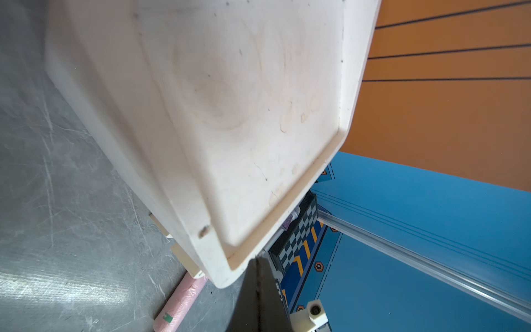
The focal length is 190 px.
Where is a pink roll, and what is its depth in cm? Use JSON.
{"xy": [174, 311], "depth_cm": 38.9}
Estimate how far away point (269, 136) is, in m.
0.16
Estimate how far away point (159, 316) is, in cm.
39.0
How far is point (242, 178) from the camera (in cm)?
14.4
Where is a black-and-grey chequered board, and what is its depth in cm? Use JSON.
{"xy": [290, 250], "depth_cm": 77.3}
